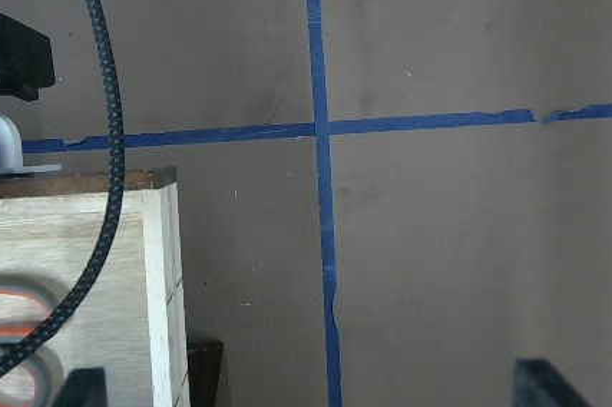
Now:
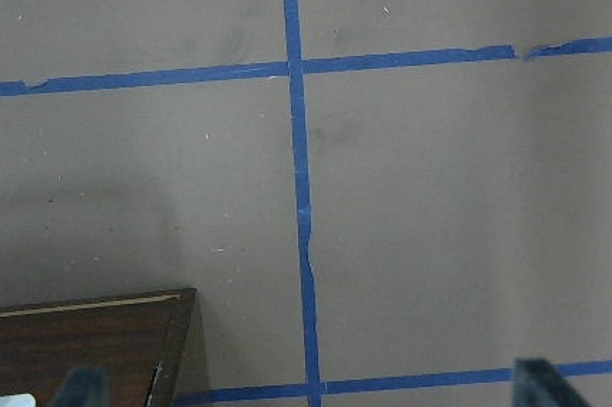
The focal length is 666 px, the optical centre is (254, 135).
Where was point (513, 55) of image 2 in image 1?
[532, 119]
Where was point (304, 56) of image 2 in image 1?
[330, 118]
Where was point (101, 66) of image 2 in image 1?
[136, 126]
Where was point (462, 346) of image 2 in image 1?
[485, 404]
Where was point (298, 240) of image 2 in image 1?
[324, 296]
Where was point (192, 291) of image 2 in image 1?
[220, 346]
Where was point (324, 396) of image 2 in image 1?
out of view
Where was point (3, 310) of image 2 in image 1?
hidden
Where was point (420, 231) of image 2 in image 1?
[443, 289]
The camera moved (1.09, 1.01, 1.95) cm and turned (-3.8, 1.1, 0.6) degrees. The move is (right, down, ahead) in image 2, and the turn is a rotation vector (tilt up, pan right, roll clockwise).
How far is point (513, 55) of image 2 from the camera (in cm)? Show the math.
Match in image 1: (532, 119)
Lens distortion: small
Corrected for the turn = (532, 119) rotated by (3.8, -1.1, -0.6) degrees = (518, 72)
Shift in y = 72 - 55 = 17 px
Pixels from centre = 72 - 135 = -63 px
Depth = (focal length · move down - pixels from centre · move ahead) / shift = (666 · 1.01 - (-63) · 1.95) / 17 = (672.66 - (-122.85)) / 17 = 795.51 / 17 = 46.8 cm
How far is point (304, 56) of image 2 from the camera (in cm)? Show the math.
Match in image 1: (330, 118)
Lens distortion: small
Corrected for the turn = (330, 118) rotated by (3.8, -1.1, -0.6) degrees = (317, 73)
Shift in y = 73 - 56 = 17 px
Pixels from centre = 73 - 135 = -62 px
Depth = (focal length · move down - pixels from centre · move ahead) / shift = (666 · 1.01 - (-62) · 1.95) / 17 = (672.66 - (-120.9)) / 17 = 793.56 / 17 = 46.7 cm
